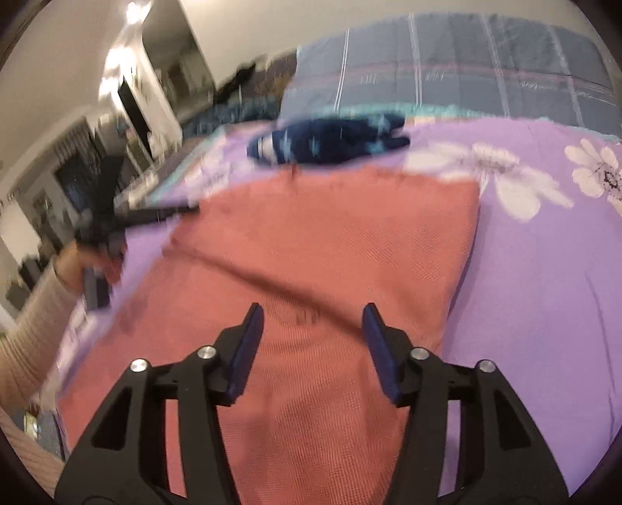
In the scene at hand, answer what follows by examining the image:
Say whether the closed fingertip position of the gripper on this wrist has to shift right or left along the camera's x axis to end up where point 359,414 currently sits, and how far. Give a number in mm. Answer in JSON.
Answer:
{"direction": "right", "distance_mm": 25}

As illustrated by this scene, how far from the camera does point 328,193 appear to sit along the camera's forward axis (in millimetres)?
278

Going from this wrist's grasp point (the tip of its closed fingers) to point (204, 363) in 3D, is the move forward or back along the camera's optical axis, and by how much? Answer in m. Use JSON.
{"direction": "back", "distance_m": 0.061}

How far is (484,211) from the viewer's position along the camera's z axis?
0.553 feet

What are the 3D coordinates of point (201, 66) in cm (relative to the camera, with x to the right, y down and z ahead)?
(-186.1, -305.4, 286.8)

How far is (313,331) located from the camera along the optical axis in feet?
0.529

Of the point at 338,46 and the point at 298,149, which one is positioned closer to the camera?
the point at 298,149

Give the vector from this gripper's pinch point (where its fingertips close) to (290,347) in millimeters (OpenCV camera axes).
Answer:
(-16, 34, 27)

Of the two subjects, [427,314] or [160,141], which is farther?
[160,141]

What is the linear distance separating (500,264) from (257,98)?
140.5 centimetres

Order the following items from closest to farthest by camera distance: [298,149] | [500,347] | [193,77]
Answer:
[500,347] < [298,149] < [193,77]

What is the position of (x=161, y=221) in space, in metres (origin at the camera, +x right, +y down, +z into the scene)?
(-0.176, -0.029, 0.241)

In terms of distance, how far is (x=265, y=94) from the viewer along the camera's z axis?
1120 mm

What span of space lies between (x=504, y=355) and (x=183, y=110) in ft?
13.573

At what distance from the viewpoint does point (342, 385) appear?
0.400ft

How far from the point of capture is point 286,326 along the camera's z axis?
17.1cm

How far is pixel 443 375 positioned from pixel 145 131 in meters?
4.497

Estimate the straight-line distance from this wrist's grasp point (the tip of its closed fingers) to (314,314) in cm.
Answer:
4.5

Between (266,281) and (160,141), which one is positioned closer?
(266,281)

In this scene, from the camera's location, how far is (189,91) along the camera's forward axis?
312.7 centimetres

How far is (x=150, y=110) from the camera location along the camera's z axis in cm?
234.0

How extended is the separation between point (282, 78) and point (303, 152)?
993 millimetres

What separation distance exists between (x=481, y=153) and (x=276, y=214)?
32.7 centimetres

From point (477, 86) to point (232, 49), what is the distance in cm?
162.6

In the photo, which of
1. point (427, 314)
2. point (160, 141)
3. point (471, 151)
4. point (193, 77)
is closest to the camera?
point (427, 314)

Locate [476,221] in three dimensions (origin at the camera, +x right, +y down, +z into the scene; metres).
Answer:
(0.135, -0.021, 0.162)

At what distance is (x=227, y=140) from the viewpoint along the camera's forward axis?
0.766 meters
